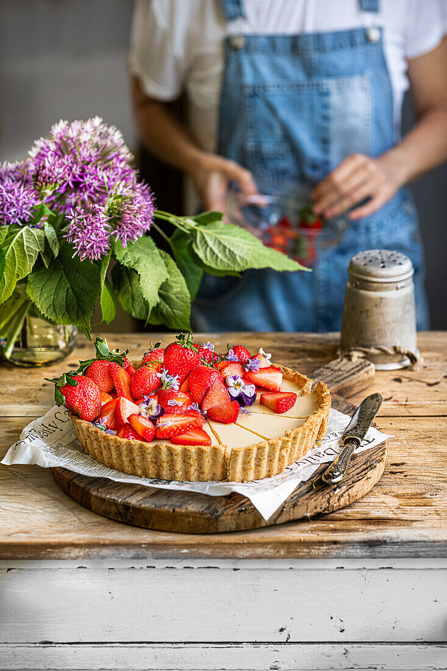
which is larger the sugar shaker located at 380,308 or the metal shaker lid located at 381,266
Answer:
The sugar shaker
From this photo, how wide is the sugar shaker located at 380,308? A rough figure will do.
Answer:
3in
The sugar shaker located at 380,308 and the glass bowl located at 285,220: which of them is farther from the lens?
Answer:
The glass bowl
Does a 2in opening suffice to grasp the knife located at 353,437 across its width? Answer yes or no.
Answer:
Yes
